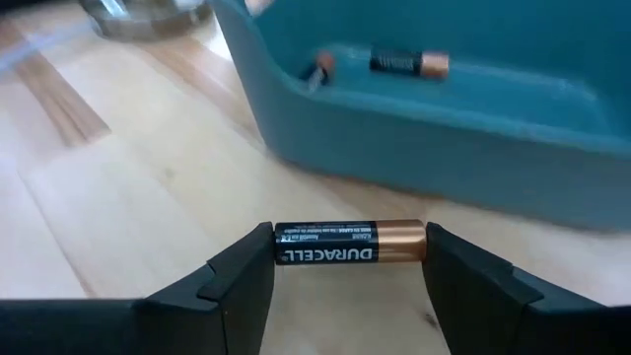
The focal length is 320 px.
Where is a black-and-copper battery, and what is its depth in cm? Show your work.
Location: (349, 243)
Endpoints: (350, 220), (351, 263)
Span in the image = √((351 − 350)² + (263 − 220)²) = 43 px
True span ≈ 1.3 cm
Distance from the camera = focal length × true span / span in the image = 320 × 1.3 / 43 = 9.7 cm
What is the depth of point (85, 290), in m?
0.103
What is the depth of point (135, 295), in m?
0.103
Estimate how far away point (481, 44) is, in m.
0.197
